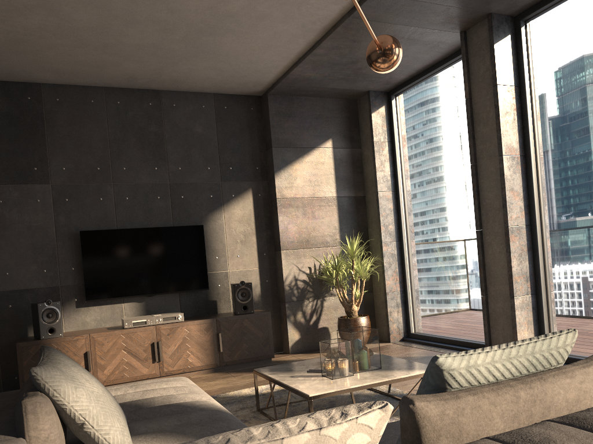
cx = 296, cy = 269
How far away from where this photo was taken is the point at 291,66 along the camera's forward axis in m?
5.22

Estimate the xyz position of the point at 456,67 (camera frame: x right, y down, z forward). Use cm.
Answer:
(161, -202, 513)

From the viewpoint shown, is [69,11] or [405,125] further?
[405,125]

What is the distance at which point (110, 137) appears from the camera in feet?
17.6

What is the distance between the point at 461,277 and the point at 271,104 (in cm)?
288

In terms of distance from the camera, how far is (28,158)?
5.04 meters

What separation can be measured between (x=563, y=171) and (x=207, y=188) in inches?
140

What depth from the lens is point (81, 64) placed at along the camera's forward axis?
4.75 m

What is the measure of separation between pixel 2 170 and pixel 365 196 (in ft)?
13.0

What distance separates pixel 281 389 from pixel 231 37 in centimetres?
305

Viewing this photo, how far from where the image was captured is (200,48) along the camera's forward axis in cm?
462

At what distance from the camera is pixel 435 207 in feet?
18.3

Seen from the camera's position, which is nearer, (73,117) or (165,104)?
(73,117)

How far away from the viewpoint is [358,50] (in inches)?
191

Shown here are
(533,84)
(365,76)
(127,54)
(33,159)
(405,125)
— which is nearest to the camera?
(533,84)

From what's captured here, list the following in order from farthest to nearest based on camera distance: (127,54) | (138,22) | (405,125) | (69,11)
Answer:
(405,125) → (127,54) → (138,22) → (69,11)

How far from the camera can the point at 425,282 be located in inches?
231

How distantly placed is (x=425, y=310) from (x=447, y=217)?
1136 mm

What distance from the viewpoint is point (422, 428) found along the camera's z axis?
1249 mm

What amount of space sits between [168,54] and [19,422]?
3946 mm

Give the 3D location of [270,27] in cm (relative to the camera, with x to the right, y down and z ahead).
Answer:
(-22, -205, 433)

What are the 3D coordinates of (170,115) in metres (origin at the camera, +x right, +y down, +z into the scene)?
(-1.38, -1.68, 5.61)
